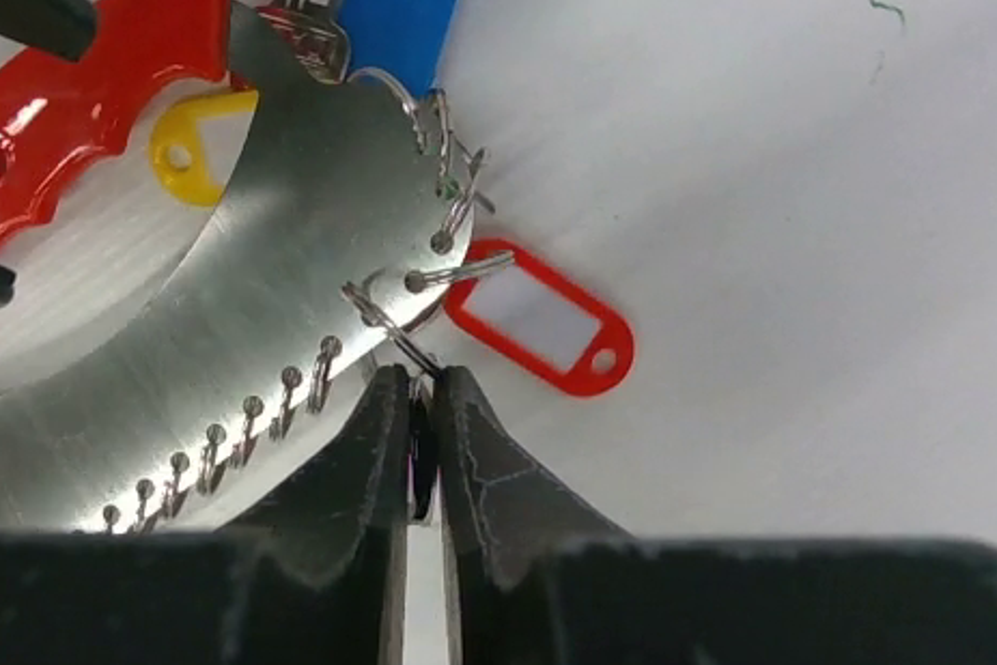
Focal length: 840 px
Q1. If the camera were level and pointing due south, would the yellow tag at column 181, row 166 be toward the west or east? Answer in JSON.
A1. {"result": "east"}

Q2. Placing cropped thumbnails of the yellow tag at column 181, row 166 and the blue-tagged key at column 397, row 13 side by side in their original left-to-right order, which would be at the right end, the yellow tag at column 181, row 166 or the blue-tagged key at column 397, row 13? Answer in JSON.
A2. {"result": "the blue-tagged key"}

